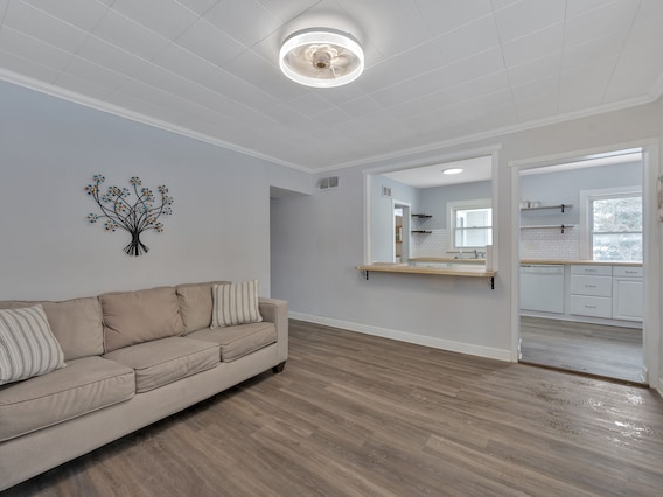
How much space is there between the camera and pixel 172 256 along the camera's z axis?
10.4 feet

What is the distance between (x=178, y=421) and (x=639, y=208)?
269 inches

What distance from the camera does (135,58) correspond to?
205cm

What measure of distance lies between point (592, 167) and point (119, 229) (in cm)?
678

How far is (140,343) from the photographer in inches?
96.7

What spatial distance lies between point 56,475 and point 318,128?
326 cm

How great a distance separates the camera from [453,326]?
3723mm

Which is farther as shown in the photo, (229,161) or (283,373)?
(229,161)

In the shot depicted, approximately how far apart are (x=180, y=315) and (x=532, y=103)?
3.67 meters

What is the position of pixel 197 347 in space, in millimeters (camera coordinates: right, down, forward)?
(-1013, 747, 2336)

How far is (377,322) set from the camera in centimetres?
436

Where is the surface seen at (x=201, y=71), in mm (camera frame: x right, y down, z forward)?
(-927, -1257, 2194)

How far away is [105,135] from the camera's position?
2.68 meters

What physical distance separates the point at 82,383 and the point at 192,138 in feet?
8.29

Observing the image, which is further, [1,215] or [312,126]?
[312,126]

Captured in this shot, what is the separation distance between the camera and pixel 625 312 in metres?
4.60

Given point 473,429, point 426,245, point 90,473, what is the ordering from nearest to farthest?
point 90,473
point 473,429
point 426,245

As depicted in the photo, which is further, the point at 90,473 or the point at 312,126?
the point at 312,126

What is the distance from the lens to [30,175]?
2.30 m

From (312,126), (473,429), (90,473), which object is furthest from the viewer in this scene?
(312,126)

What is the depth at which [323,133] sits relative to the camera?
3411 millimetres

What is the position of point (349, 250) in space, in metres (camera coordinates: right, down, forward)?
(0.27, 0.03, 4.66)

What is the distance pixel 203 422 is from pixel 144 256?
164 cm
